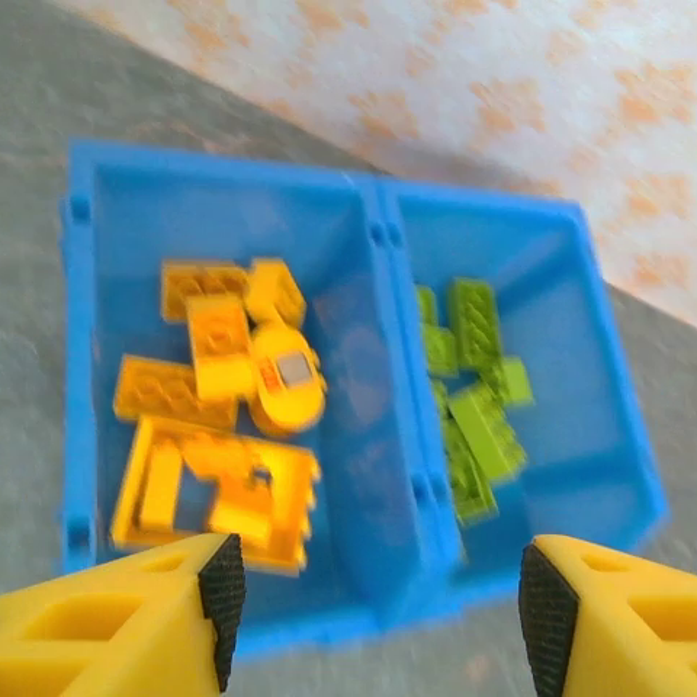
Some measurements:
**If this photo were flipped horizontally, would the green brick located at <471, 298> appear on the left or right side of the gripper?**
left

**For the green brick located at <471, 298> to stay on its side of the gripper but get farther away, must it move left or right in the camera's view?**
right

